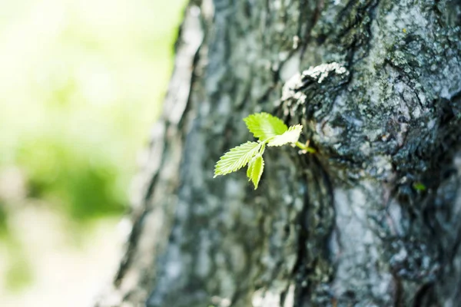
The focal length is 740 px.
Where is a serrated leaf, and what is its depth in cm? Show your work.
Pixel: (236, 158)
Edge pixels: (214, 173), (260, 143)
Span in pixels = sqrt((260 - 214)^2 + (173 - 143)^2) = 55 px
Actual span: about 3.0 cm
Depth = focal length * actual span / span in pixels = 740 * 3.0 / 55 = 40.4 cm
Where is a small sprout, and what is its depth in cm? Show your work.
Pixel: (256, 150)
Edge pixels: (213, 176), (300, 124)
Span in pixels = sqrt((300 - 213)^2 + (176 - 124)^2) = 101 px
Actual span: about 5.5 cm
Depth = focal length * actual span / span in pixels = 740 * 5.5 / 101 = 40.3 cm
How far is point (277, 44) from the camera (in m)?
0.467
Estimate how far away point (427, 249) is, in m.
0.462
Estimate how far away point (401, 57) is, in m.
0.404
